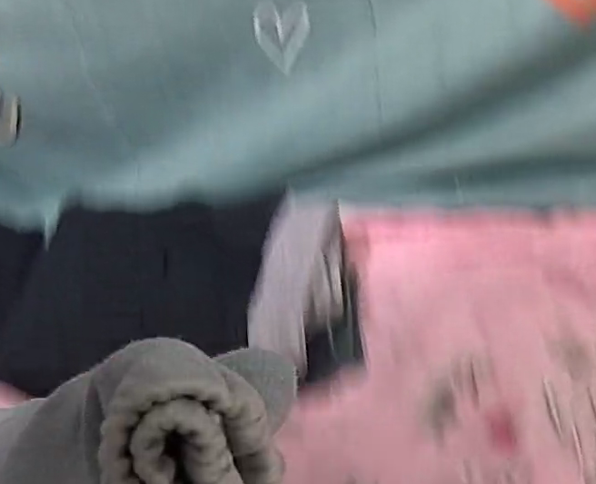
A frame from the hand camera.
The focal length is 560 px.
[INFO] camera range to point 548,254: 41 cm
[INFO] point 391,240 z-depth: 45 cm
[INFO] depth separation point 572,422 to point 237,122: 15 cm
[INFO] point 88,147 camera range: 52 cm
